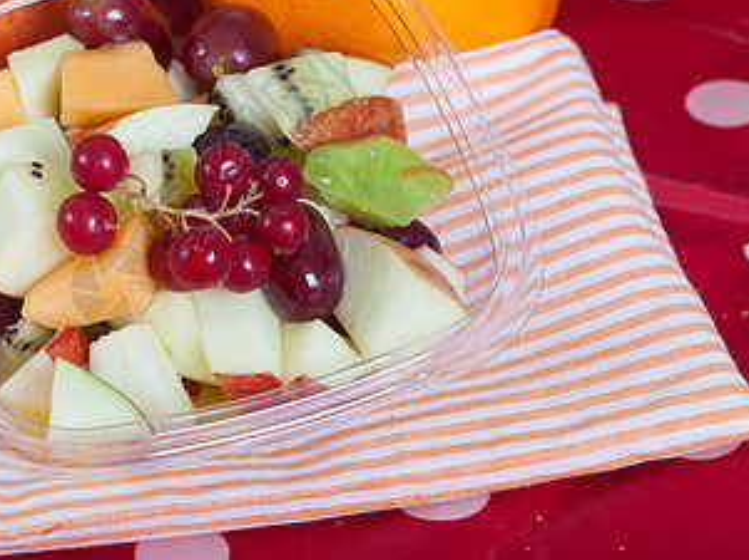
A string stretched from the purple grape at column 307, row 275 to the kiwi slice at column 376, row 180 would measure 0.032 m.
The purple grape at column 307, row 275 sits 0.413 m from the camera.
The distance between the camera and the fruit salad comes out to 0.418 m.
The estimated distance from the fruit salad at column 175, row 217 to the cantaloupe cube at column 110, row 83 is 0.044 m.
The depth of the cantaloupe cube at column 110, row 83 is 0.448 m.
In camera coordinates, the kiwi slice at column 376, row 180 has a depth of 0.433 m.
